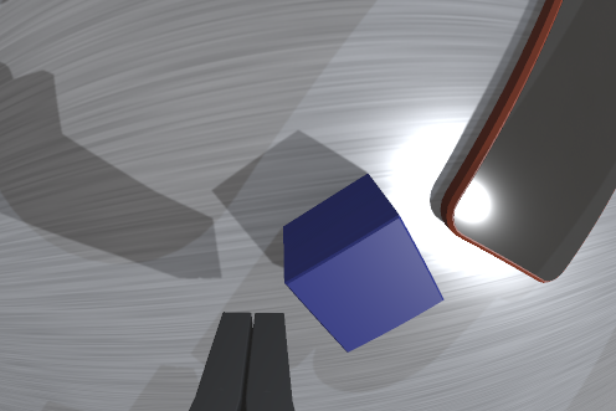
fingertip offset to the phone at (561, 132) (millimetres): right 101 / up 56 / forward 27
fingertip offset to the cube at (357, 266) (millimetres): right 25 / up 25 / forward 1
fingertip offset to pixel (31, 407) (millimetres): left 173 / down 118 / forward 21
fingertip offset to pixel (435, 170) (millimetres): right 56 / up 38 / forward 34
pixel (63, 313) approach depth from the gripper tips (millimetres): 27
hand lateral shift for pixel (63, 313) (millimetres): left 91
